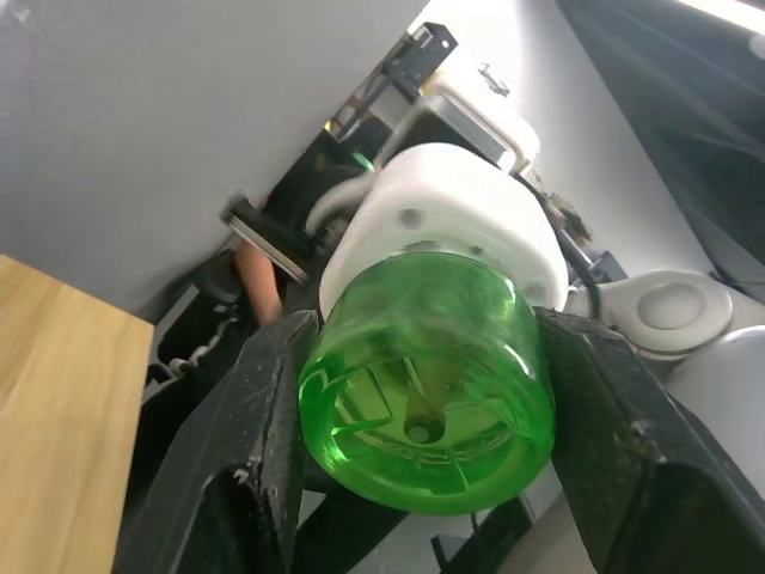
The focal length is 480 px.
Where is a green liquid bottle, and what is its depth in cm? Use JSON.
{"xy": [428, 409], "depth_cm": 7.8}
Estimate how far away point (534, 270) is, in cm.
10.8
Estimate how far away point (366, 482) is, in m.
0.085
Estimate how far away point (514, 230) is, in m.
0.104
